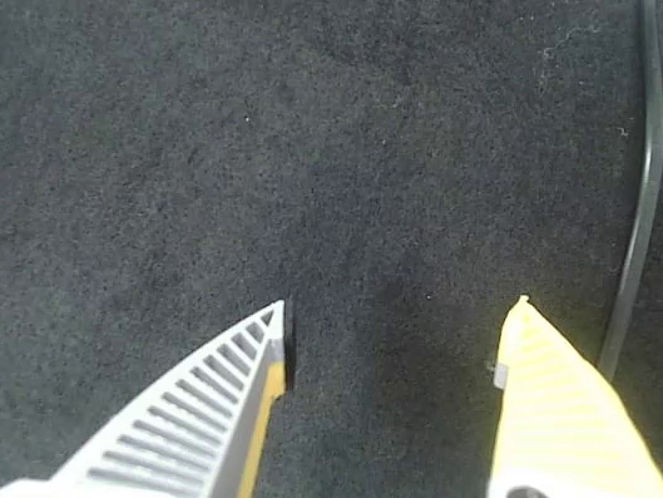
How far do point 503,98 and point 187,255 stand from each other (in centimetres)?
10.4

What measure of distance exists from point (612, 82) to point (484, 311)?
0.08 metres

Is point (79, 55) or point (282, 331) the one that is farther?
point (79, 55)

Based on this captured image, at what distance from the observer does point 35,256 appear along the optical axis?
16.5 cm

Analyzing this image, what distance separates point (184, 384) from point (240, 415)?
1.4 cm

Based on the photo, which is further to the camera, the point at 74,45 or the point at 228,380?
the point at 74,45

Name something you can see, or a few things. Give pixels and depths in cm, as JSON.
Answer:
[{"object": "black cloth", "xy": [184, 126], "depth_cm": 16.9}]

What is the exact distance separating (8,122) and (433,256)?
0.13 m

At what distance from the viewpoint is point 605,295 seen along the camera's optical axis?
6.52 inches

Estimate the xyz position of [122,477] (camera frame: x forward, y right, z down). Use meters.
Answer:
(0.083, -0.030, 0.033)

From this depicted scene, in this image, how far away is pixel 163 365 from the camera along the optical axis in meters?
0.16

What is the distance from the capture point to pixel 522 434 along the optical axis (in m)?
0.09

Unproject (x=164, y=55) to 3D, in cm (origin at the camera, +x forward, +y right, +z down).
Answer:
(17.1, -5.1, -5.9)

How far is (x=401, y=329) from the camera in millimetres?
164

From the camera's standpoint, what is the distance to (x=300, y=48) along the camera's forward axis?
17.2 cm

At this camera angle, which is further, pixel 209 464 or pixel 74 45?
pixel 74 45

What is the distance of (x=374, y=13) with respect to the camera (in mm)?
173

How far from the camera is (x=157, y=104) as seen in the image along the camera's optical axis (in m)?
0.17
